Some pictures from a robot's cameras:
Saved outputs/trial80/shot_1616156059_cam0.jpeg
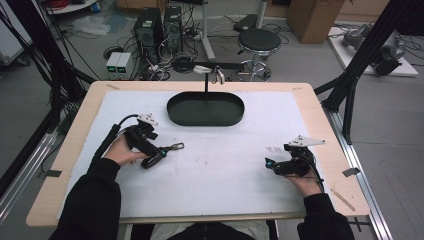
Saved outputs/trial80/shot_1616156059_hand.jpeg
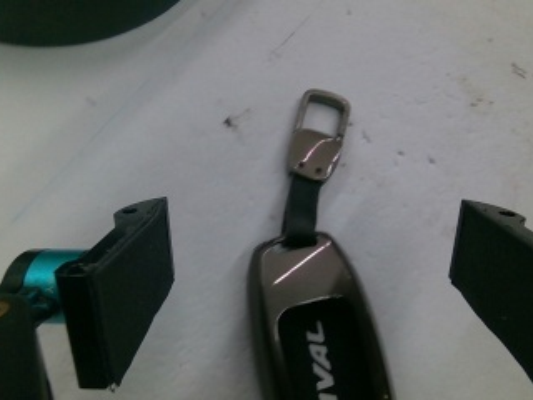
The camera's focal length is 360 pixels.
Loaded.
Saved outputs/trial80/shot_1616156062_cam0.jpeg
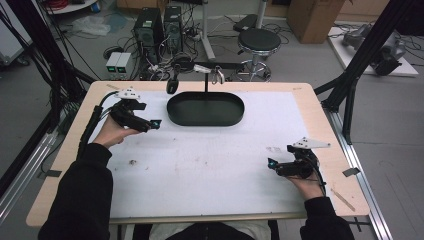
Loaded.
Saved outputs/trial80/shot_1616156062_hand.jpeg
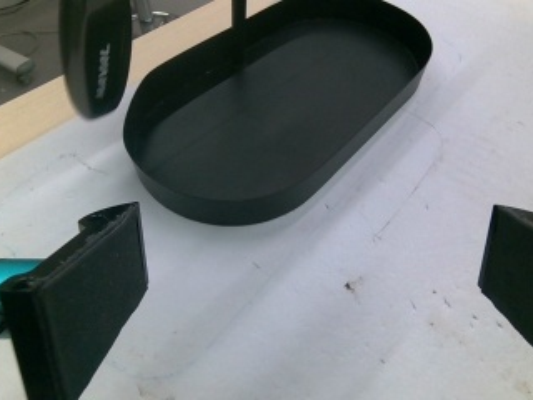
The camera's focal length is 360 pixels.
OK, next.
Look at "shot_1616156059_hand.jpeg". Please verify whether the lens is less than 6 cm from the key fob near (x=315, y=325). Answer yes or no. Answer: No
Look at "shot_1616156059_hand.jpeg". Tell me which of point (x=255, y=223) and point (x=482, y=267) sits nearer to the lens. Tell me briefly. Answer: Point (x=482, y=267) sits closer.
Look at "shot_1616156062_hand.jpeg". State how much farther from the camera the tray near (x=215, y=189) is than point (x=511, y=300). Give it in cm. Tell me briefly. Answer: The tray near (x=215, y=189) is farther by 16.9 cm.
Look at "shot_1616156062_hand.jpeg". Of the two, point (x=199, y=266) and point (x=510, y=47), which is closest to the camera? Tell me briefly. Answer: Pretty sure it's point (x=199, y=266).
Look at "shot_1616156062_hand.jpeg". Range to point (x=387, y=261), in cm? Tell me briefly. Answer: Estimated at 22.5 cm.
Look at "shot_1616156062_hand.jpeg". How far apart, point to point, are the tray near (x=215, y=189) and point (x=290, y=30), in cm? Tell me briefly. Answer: Approximately 20.8 cm.
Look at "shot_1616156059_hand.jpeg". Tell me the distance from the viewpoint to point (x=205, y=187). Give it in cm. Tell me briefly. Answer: 14.2 cm or so.
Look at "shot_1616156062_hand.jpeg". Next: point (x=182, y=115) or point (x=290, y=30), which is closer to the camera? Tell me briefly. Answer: Point (x=182, y=115) is in front.
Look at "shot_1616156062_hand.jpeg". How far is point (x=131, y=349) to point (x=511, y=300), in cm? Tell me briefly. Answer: 17.8 cm or so.
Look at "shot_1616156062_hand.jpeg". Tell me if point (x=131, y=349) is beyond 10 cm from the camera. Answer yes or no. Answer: Yes
